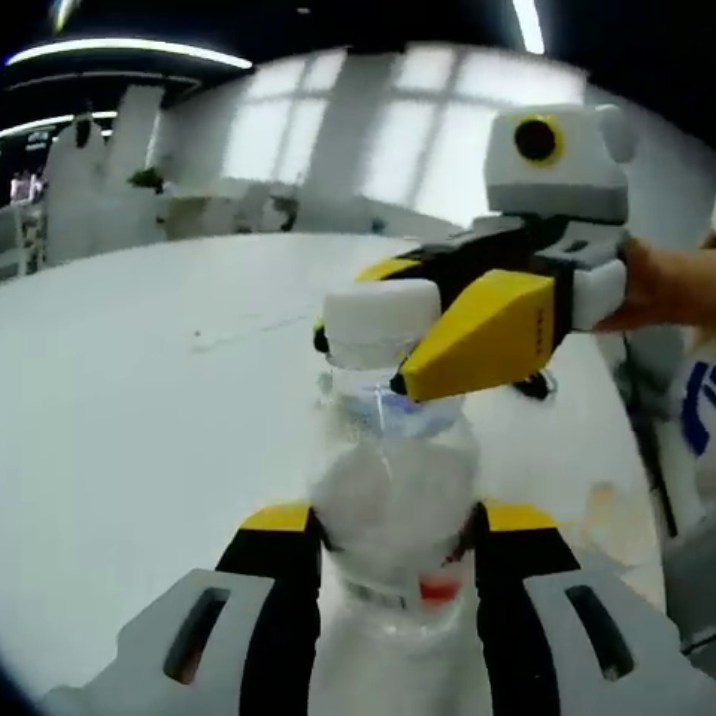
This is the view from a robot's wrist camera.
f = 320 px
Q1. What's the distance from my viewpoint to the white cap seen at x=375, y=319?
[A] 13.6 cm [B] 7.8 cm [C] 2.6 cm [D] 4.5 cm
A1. B

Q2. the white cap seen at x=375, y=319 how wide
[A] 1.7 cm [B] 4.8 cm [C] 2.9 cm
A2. C

